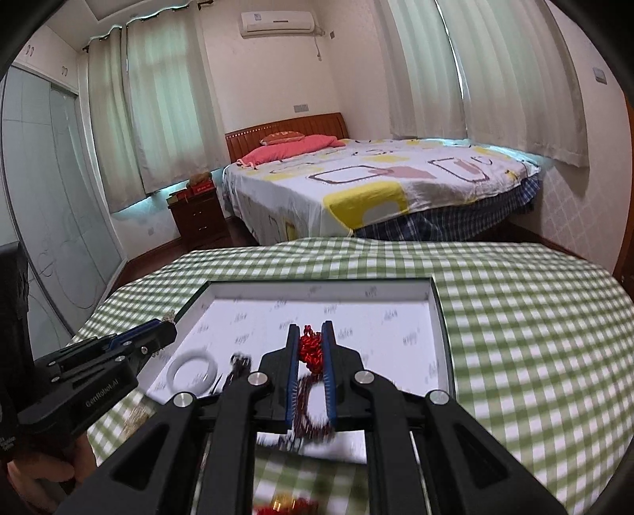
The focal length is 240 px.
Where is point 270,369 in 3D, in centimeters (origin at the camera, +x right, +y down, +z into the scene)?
(-1.5, 3.7, 8.7)

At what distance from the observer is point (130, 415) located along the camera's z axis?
0.639ft

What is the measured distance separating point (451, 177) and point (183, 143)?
2.25m

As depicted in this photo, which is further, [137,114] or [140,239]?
[140,239]

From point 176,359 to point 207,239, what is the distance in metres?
2.01

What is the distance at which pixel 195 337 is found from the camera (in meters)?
0.30

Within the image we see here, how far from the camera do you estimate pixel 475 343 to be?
206mm

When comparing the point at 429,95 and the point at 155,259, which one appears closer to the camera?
the point at 429,95

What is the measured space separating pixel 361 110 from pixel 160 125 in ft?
6.63

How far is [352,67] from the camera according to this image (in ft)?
5.95

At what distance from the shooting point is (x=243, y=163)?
6.315ft

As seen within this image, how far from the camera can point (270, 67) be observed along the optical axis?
189.7cm

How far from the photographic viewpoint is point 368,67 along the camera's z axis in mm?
1659

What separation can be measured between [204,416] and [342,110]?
3022mm

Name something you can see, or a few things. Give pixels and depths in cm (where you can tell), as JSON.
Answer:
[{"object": "red knotted charm", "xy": [310, 349], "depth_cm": 12.4}, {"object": "white bangle", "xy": [193, 367]}]

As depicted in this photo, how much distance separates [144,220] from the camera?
2.03m

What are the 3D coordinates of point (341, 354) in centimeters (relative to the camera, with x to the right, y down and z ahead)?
(1.3, 3.3, 9.4)

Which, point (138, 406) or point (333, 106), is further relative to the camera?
point (333, 106)
